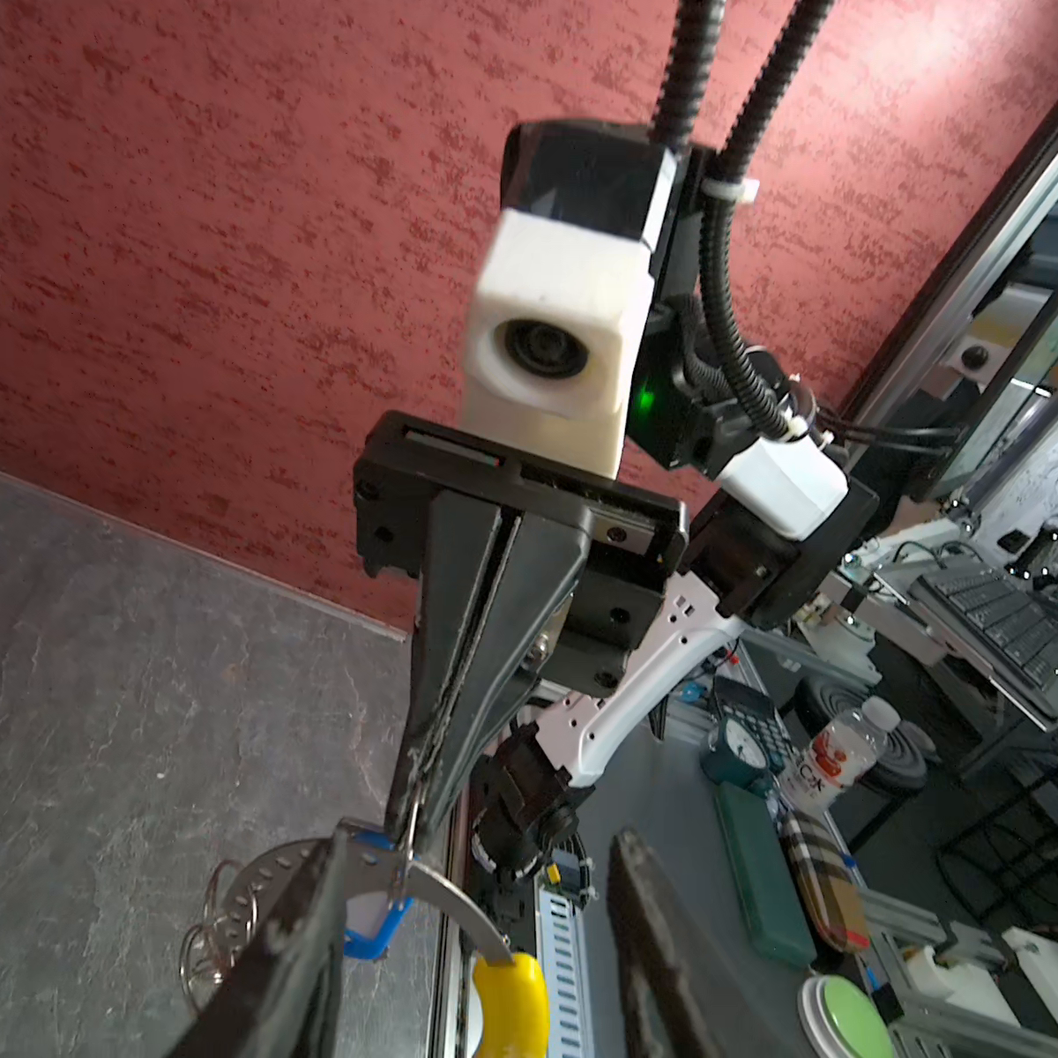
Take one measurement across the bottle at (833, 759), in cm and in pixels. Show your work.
Physical size ≈ 18.0 cm
Opposite edges: (789, 804), (889, 704)
Size in the image = √((889 − 789)² + (804 − 704)²) = 141 px
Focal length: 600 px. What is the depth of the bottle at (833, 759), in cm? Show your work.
Distance = focal length × physical size ÷ size in the image = 600 × 18.0 ÷ 141 = 76.6 cm
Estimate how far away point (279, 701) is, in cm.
63.9
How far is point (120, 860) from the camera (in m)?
0.46
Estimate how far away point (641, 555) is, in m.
0.18
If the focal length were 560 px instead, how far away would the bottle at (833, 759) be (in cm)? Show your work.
Distance = focal length × physical size ÷ size in the image = 560 × 18.0 ÷ 141 = 71.5 cm
